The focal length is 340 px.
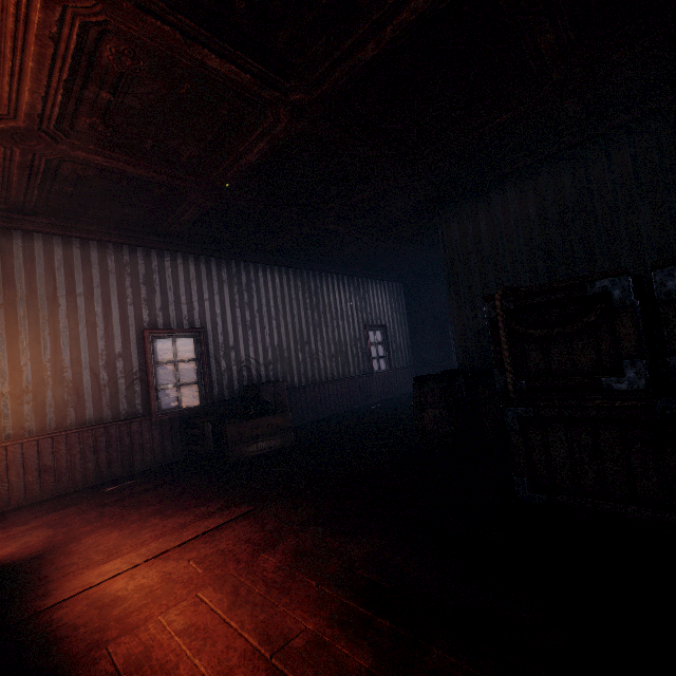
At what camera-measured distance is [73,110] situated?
10.1 feet

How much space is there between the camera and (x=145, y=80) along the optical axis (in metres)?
2.88

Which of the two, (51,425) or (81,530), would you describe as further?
(51,425)

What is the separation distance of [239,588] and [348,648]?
0.89m

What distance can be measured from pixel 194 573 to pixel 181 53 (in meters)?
3.96

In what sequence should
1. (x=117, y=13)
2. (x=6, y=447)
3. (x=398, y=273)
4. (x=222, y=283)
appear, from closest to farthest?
(x=117, y=13), (x=6, y=447), (x=222, y=283), (x=398, y=273)

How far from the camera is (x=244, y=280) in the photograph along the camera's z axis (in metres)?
7.32

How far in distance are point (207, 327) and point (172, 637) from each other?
5326mm

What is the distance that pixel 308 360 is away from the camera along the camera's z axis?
8352 millimetres

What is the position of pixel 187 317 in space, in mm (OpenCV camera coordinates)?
(-2820, -386, 6332)

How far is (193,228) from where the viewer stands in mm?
5883

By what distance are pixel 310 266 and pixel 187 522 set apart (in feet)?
21.5

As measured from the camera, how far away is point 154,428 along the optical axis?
223 inches

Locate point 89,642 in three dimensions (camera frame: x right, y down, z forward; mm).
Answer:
(-1399, 1714, 1901)

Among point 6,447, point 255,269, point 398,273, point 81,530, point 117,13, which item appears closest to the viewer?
point 117,13

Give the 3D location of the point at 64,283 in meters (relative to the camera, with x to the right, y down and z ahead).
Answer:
(-4.10, -0.82, 5.07)

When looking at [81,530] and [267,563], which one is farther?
[81,530]

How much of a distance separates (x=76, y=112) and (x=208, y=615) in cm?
422

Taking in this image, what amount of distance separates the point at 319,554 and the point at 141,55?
406 cm

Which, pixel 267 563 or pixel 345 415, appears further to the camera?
pixel 345 415

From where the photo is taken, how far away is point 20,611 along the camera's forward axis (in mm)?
2240

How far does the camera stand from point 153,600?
86.5 inches

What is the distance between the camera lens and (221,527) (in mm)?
3113
